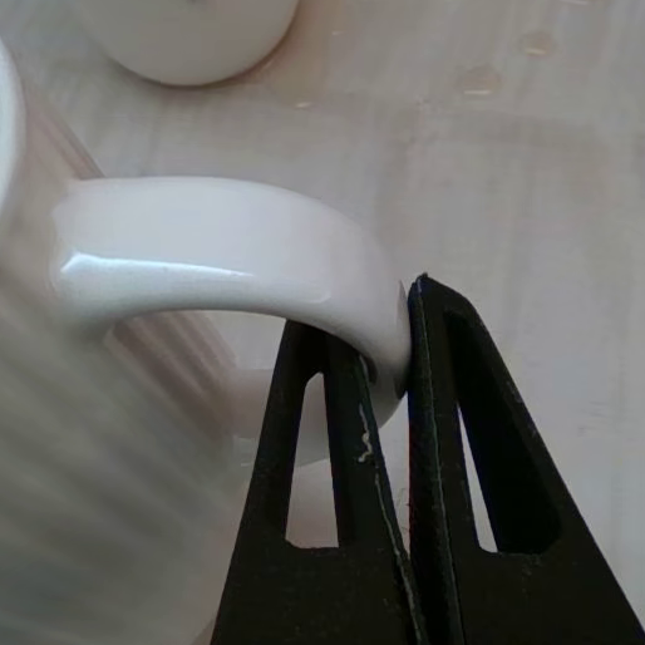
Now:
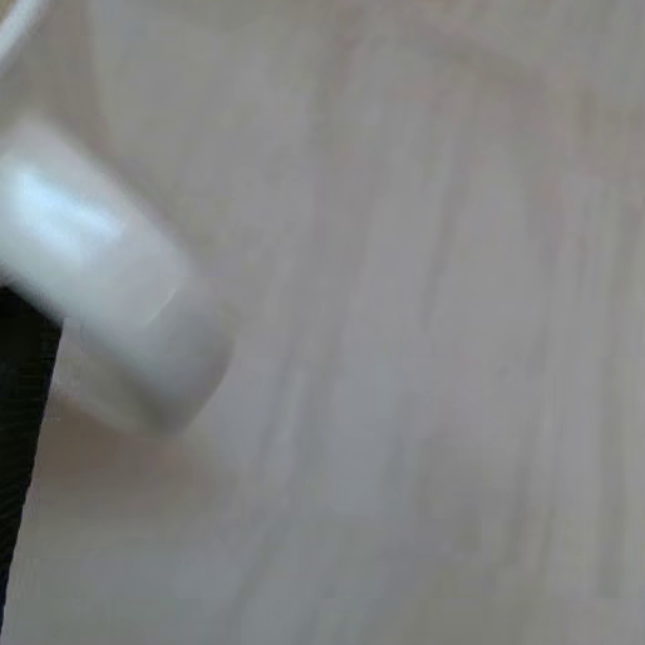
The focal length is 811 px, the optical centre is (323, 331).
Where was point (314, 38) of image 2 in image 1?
[373, 147]
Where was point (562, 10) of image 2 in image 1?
[609, 66]
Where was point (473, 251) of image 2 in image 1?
[543, 314]
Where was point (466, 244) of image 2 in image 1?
[535, 308]
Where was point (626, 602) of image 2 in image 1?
out of view
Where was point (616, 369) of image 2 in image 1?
out of view
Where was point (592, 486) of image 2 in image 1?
out of view
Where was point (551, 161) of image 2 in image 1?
[613, 213]
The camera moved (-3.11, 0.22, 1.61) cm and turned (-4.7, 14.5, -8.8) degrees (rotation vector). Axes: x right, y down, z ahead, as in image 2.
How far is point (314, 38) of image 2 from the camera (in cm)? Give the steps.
Match in image 1: (373, 147)
Lens distortion: small
Without the rotation = (373, 147) rotated by (4.7, -14.5, 8.8) degrees = (199, 67)
Shift in x = 199 - 314 = -115 px
Pixels from centre = 199 - 323 = -124 px
Depth = (focal length * move right - pixels from centre * move ahead) / shift = (811 * (-3.11) - (-124) * 1.61) / (-115) = (-2522.21 - (-199.64)) / (-115) = -2322.57 / (-115) = 20.2 cm
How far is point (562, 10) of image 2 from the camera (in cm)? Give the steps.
Match in image 1: (609, 66)
Lens distortion: small
Without the rotation = (609, 66) rotated by (4.7, -14.5, 8.8) degrees = (438, 39)
Shift in x = 438 - 562 = -124 px
Pixels from centre = 438 - 323 = 115 px
Depth = (focal length * move right - pixels from centre * move ahead) / shift = (811 * (-3.11) - 115 * 1.61) / (-124) = (-2522.21 - 185.15) / (-124) = -2707.36 / (-124) = 21.8 cm
